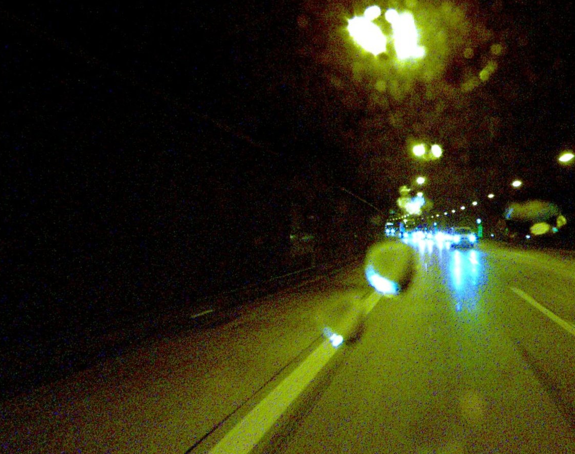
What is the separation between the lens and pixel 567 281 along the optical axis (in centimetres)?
1279

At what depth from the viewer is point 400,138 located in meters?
16.0

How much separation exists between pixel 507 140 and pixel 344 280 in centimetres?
789

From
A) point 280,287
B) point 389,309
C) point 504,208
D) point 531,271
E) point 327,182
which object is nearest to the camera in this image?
point 389,309

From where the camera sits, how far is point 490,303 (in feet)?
32.3

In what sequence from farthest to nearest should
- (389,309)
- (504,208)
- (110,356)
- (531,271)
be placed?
(504,208) → (531,271) → (389,309) → (110,356)

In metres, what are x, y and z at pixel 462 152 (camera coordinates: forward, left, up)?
(18.48, -7.21, 3.21)

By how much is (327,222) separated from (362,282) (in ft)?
25.6

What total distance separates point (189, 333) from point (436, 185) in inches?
1085

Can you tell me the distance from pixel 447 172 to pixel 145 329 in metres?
20.2

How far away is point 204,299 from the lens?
459 inches

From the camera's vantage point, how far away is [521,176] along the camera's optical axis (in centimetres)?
2515

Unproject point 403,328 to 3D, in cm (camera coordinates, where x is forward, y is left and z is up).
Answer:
(801, -201, -178)

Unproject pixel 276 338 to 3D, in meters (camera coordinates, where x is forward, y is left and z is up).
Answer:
(8.14, 0.14, -1.85)

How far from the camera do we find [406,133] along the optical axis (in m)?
15.6

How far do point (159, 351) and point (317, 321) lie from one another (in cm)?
280

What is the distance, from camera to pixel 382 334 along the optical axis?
7563mm

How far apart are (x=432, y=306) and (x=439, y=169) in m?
15.7

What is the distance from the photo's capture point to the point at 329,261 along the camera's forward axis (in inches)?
942

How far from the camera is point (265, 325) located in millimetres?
9494

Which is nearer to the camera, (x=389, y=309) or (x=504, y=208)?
(x=389, y=309)

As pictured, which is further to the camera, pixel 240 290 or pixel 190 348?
pixel 240 290

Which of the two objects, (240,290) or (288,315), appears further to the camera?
(240,290)
